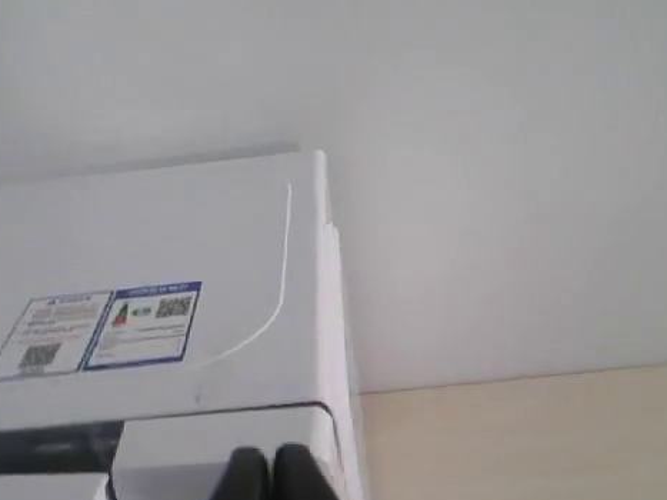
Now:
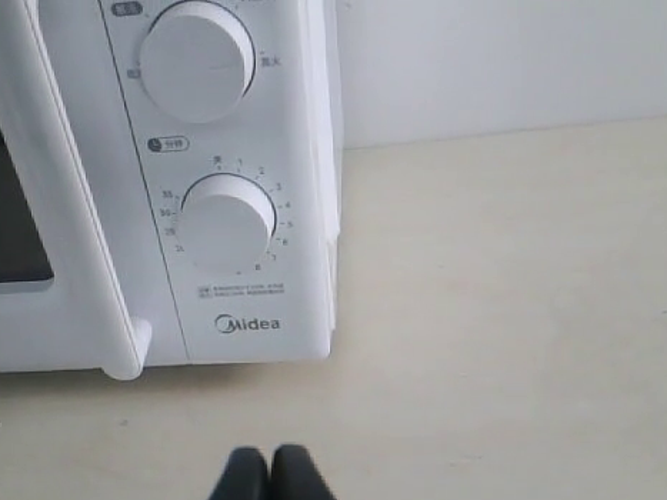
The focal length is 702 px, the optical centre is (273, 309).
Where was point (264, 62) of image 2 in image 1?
out of view
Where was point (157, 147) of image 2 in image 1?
out of view
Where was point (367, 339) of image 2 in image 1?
out of view
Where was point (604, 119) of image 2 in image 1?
[621, 374]
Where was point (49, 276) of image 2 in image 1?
out of view
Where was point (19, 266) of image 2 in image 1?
out of view
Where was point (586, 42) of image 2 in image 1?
[599, 312]
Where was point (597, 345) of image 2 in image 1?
out of view
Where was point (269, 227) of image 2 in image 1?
out of view
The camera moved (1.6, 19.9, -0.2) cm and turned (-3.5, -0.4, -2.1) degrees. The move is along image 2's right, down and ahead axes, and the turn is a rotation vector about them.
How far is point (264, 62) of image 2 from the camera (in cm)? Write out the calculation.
In image 1: out of view, so can't triangulate
Depth ≈ 29.2 cm
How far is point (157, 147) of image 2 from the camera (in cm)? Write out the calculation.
In image 1: out of view, so can't triangulate
Depth ≈ 32.0 cm
